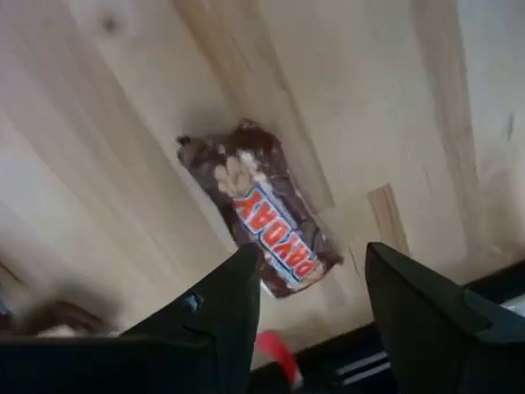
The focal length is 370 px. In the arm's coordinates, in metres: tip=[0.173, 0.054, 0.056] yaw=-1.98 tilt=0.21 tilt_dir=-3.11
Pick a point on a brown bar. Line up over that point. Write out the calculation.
Brown bar: at (265, 221)
Spot straight below the gripper: (299, 165)
Offset right in the picture ≈ -0.016 m
Offset up in the picture ≈ -0.013 m
Picture right, in the arm's axes = (cos(yaw), sin(yaw)) = (cos(-1.98), sin(-1.98)) = (-0.398, -0.917)
Picture up, in the arm's axes = (-sin(yaw), cos(yaw)) = (0.917, -0.398)
Move = offset right * picture right + offset up * picture up = -0.016 * (-0.398, -0.917) + (-0.013) * (0.917, -0.398) = (-0.006, 0.020) m
Goal = tip + move = (0.173, 0.054) + (-0.006, 0.020) = (0.167, 0.074) m
Distance to move = sqrt((-0.006)^2 + 0.020^2) = 0.021 m
Lined up before moving (within 0.02 m)? 0.021 >= 0.02, so no
